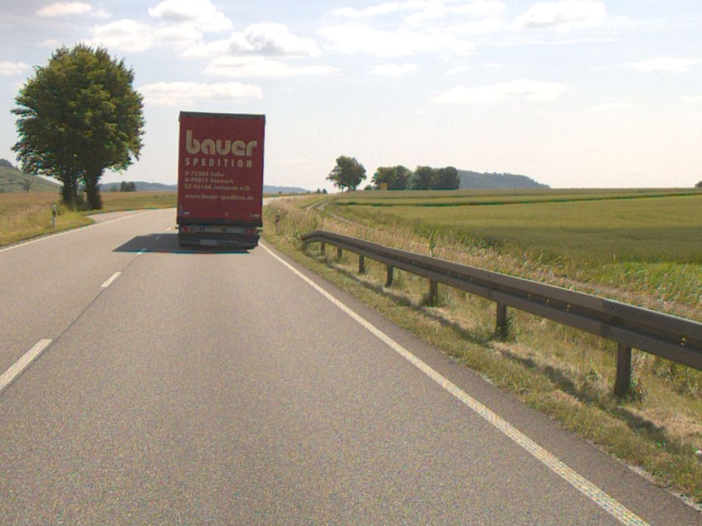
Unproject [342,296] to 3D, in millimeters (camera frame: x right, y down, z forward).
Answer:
(-141, 519, 20229)

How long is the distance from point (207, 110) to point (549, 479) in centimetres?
2916

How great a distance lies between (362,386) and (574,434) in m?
2.38

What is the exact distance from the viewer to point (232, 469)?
7.10 m

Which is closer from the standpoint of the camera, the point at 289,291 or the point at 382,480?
the point at 382,480

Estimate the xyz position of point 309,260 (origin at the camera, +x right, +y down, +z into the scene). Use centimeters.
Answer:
(-104, -7, 3075)

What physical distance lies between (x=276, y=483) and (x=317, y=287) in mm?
15229

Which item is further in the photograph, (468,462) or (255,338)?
(255,338)

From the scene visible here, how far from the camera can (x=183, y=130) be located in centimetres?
3507

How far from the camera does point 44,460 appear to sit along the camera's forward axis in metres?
7.16

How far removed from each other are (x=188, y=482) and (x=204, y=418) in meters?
2.02

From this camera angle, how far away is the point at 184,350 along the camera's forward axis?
1253 cm

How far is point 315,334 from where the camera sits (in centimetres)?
1439

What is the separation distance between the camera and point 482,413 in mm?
9126

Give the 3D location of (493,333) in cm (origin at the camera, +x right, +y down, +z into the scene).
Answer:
(157, 74, 1402)

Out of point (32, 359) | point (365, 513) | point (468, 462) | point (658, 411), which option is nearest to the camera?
point (365, 513)

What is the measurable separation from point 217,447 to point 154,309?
30.8ft

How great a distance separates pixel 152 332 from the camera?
559 inches

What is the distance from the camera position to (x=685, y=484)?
23.4 feet

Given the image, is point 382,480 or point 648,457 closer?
point 382,480

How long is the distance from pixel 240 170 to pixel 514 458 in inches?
1118

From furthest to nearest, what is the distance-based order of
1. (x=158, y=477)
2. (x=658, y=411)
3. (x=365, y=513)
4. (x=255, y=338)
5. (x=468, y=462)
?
(x=255, y=338) → (x=658, y=411) → (x=468, y=462) → (x=158, y=477) → (x=365, y=513)

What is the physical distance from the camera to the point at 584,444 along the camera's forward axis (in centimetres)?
820
